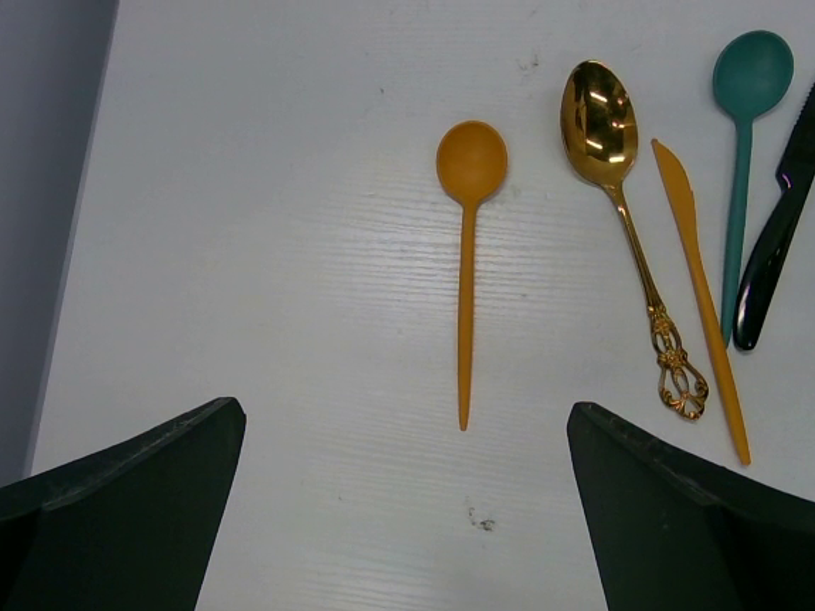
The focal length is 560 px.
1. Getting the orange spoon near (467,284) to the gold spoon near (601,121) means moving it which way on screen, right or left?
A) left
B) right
B
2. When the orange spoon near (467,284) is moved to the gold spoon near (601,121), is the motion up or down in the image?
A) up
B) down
A
